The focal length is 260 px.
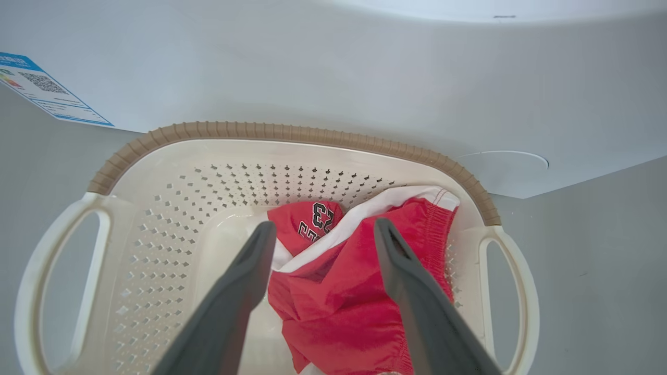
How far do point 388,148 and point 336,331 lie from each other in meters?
0.17

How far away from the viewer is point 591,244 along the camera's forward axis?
0.35 m

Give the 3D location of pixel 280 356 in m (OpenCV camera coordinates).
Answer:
(-0.052, 0.174, 0.253)

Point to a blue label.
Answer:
(41, 88)

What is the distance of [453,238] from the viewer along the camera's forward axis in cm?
21.6

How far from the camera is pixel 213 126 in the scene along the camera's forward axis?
18.1cm

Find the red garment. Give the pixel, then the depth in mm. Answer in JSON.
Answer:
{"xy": [338, 307], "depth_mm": 227}

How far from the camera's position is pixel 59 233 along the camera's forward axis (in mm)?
136

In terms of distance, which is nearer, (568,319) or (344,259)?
(344,259)

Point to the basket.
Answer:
(292, 133)

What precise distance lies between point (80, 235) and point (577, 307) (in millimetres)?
608

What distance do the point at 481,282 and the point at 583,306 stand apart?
0.888 feet

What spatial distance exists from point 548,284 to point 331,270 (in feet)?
1.00

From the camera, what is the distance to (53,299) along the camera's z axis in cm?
24.3

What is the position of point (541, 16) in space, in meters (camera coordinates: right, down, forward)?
(0.092, -0.074, 0.105)

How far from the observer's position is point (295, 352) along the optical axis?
23.6cm

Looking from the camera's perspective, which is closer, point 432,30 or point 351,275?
point 432,30

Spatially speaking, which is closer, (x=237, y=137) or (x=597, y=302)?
(x=237, y=137)

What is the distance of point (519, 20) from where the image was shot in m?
0.11

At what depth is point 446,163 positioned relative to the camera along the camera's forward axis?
0.634 feet
